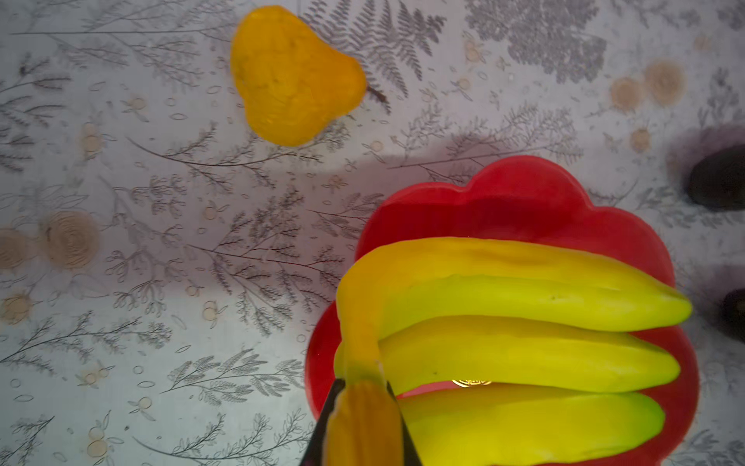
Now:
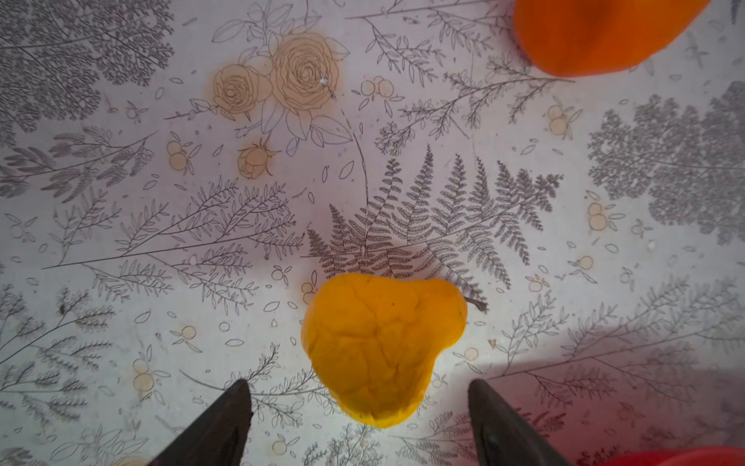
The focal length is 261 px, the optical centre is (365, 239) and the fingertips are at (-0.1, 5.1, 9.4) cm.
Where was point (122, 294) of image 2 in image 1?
[80, 64]
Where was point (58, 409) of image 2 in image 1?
[4, 161]
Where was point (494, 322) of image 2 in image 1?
[395, 122]
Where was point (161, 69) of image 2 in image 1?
out of view
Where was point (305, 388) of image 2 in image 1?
[238, 161]
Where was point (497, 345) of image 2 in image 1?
[397, 140]
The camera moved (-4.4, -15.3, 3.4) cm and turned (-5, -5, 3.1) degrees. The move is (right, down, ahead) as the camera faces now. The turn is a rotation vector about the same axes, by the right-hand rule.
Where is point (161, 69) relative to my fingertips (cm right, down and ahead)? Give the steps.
Same point in image 1: out of view, so can't triangulate
Depth by eye ≈ 14.9 cm
Right of the camera ≈ -11.7 cm
Down from the camera ≈ -9.1 cm
Offset = (right, down, depth) - fingertips = (-11.7, -9.1, 14.9) - (-0.1, 5.1, 9.4) = (-11.6, -14.2, 5.5) cm
Would the fingertips close on that exact spot? no
